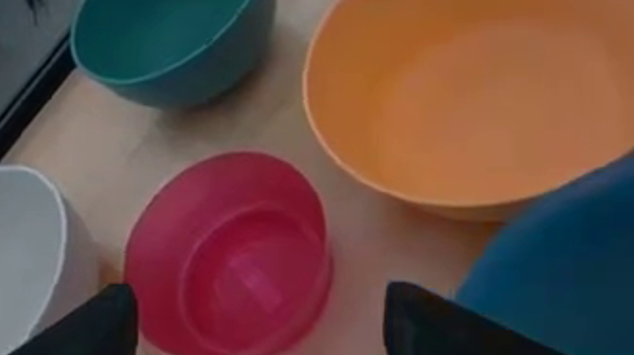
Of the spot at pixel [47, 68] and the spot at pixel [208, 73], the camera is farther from the spot at pixel [47, 68].
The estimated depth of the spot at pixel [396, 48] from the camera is 37.2 cm.
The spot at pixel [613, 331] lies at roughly 24.0 cm from the camera.
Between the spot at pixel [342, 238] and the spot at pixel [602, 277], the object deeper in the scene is the spot at pixel [342, 238].
